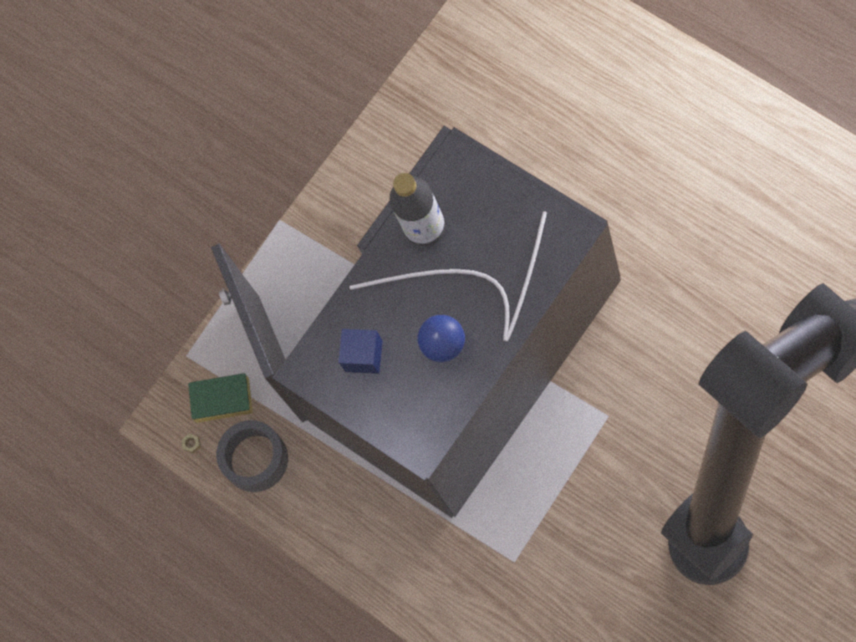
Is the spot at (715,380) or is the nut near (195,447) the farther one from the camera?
nut near (195,447)
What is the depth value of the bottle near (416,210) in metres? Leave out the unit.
3.06
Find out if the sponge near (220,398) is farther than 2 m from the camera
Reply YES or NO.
YES
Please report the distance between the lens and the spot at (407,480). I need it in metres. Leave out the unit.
3.24
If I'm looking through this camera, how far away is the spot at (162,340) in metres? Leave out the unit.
4.16
